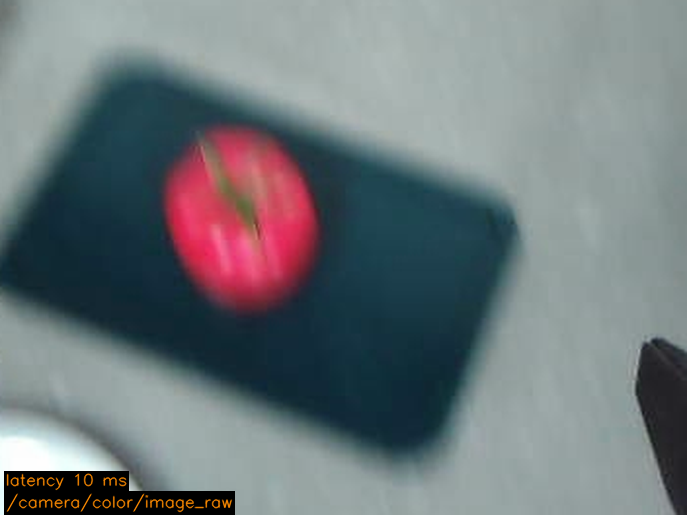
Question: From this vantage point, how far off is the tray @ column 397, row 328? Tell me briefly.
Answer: Its depth is about 48.1 centimeters.

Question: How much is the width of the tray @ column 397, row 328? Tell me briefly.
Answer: I'd say 15.3 centimeters.

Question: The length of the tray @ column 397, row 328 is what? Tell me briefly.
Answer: 25.9 centimeters, roughly.

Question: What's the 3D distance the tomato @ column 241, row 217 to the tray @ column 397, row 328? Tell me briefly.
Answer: Approximately 11.4 centimeters.

